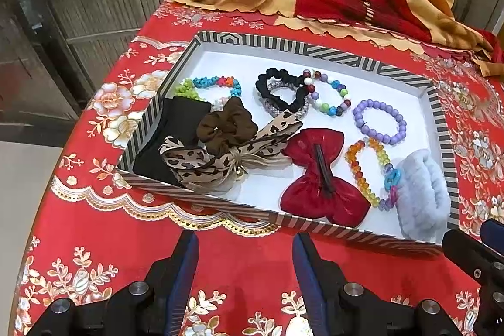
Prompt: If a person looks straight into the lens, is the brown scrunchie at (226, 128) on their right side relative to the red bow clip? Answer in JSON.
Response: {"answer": "yes"}

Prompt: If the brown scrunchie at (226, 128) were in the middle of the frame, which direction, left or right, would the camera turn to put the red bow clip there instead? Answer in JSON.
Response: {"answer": "right"}

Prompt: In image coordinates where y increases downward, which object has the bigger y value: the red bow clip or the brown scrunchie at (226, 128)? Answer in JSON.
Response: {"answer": "the red bow clip"}

